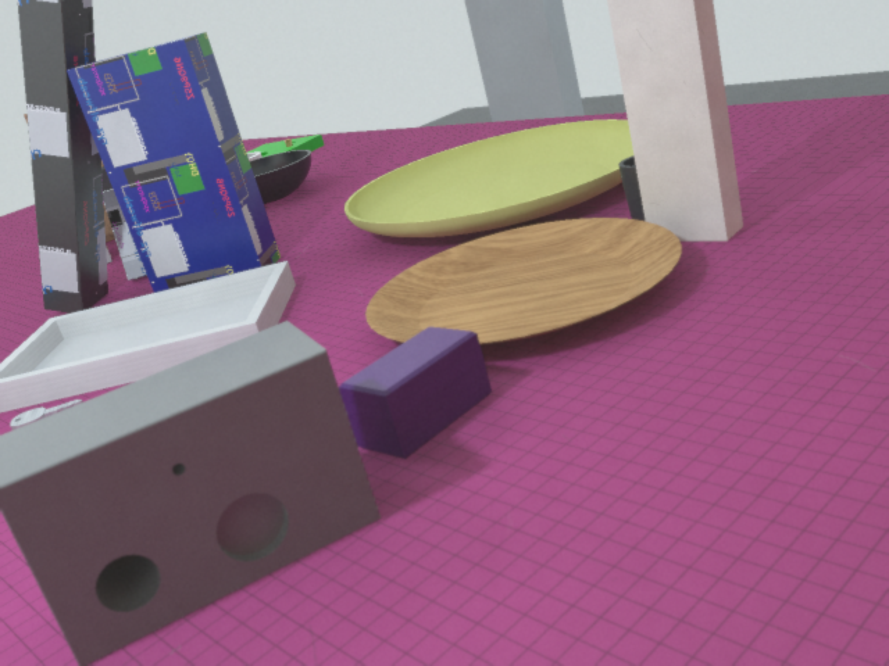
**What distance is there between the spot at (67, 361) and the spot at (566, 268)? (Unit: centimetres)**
31

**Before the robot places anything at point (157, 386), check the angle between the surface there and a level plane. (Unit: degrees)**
0

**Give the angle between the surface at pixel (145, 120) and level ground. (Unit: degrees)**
90

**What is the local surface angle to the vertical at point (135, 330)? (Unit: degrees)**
90

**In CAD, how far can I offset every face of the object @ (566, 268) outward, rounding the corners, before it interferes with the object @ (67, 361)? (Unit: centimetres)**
6

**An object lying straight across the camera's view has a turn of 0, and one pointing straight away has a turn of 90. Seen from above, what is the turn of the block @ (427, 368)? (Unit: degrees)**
48

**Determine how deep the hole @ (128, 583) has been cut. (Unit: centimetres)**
3

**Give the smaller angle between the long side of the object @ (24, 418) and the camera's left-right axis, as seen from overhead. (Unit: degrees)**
14

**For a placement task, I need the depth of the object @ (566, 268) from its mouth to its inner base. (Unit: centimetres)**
1

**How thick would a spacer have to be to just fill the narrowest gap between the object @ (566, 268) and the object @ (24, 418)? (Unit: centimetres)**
17

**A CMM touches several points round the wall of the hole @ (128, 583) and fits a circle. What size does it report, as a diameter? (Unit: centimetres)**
2

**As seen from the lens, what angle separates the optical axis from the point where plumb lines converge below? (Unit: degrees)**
69

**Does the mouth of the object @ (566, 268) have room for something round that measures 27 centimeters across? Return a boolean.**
False

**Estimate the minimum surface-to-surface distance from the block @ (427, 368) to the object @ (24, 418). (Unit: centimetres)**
21

